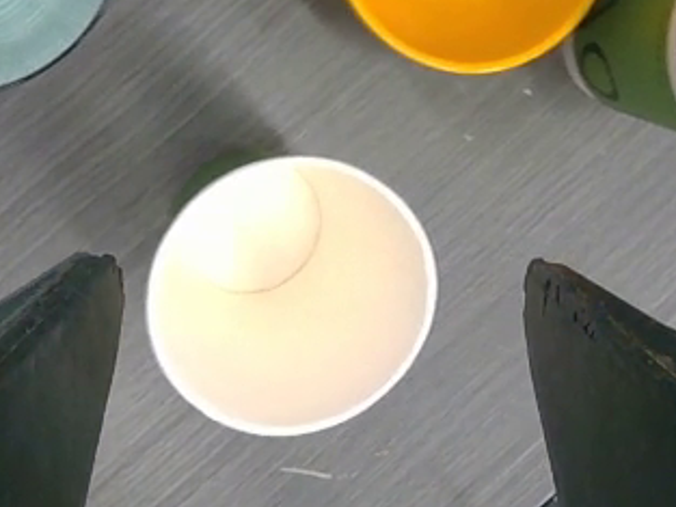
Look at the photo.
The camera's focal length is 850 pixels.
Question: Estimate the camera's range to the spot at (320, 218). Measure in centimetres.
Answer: It's roughly 36.3 centimetres from the lens.

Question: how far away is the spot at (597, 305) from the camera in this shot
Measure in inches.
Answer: Approximately 4.5 inches.

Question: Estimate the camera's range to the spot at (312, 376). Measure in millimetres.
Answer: The camera is 290 millimetres from the spot at (312, 376).

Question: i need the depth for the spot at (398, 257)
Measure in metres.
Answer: Estimated at 0.284 metres.

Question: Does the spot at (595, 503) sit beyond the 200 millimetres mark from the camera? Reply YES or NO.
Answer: NO

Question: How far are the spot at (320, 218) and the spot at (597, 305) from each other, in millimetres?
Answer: Around 252 millimetres, point to point.

